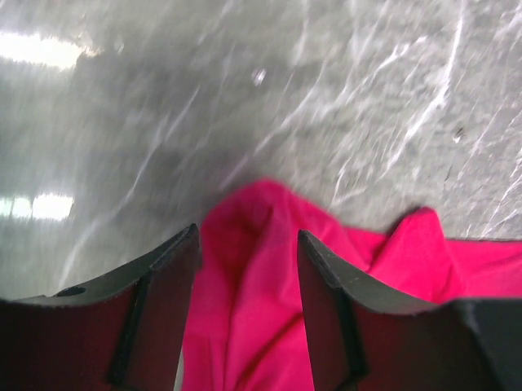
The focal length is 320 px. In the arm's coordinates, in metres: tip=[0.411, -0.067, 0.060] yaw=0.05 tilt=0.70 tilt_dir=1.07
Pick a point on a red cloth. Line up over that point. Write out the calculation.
Red cloth: at (245, 340)
Where the gripper would land: (228, 216)
Error right in the image ≈ 0.013 m
Error up in the image ≈ -0.094 m
Image right, in the arm's axes = (cos(yaw), sin(yaw)) = (cos(0.05), sin(0.05)) = (0.999, 0.050)
Image up, in the arm's axes = (-sin(yaw), cos(yaw)) = (-0.050, 0.999)
Move = error right * image right + error up * image up = 0.013 * (0.999, 0.050) + (-0.094) * (-0.050, 0.999) = (0.018, -0.093) m
New position = tip + move = (0.411, -0.067) + (0.018, -0.093) = (0.429, -0.160) m
Length of the move = sqrt(0.018^2 + (-0.093)^2) = 0.095 m
Lined up before moving (within 0.02 m)? 0.095 >= 0.02, so no
